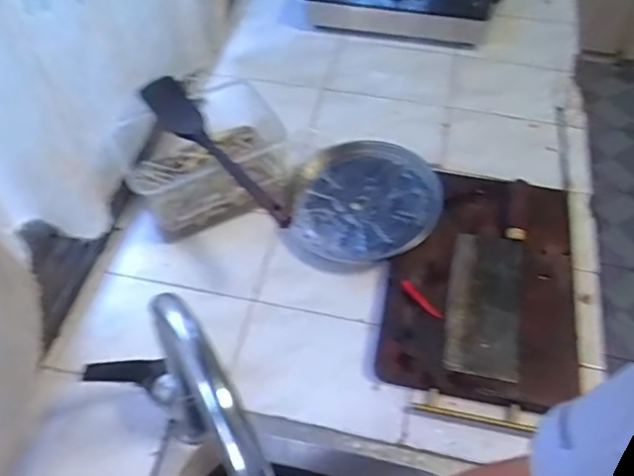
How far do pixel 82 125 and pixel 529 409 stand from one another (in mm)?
636

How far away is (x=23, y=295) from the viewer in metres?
0.643

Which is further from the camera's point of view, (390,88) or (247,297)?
(390,88)

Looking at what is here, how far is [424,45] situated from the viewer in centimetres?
108.4

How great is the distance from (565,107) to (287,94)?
48.6 centimetres

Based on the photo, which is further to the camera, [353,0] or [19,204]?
[353,0]

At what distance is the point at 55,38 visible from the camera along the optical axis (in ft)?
2.061

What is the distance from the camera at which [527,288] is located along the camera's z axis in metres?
0.769

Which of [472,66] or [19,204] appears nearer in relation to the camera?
[19,204]

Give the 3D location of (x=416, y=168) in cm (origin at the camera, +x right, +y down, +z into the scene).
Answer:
(15.0, -10.5, 89.0)

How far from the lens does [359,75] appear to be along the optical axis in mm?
1042

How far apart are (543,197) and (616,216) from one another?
3.739 feet

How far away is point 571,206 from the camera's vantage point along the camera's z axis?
894 millimetres

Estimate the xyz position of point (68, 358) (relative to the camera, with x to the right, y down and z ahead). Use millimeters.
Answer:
(-323, 157, 768)

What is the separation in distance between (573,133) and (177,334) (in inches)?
32.14

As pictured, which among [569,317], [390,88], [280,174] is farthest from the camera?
[390,88]

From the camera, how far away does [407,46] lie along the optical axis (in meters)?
1.082

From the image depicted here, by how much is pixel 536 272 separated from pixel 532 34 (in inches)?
23.20

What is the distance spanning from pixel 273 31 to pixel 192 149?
13.74 inches

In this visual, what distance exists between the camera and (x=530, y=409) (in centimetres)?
69.9

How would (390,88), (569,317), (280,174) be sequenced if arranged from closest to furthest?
1. (569,317)
2. (280,174)
3. (390,88)

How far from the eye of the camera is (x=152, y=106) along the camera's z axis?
81.3 cm

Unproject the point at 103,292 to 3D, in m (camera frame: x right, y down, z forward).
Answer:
(-0.294, 0.074, 0.812)
